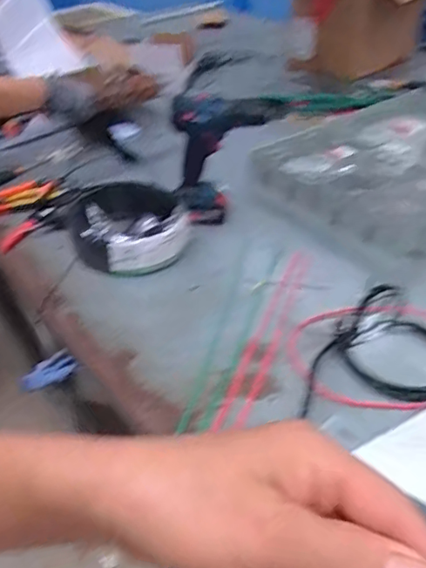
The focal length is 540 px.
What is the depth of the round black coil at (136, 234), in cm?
89.2
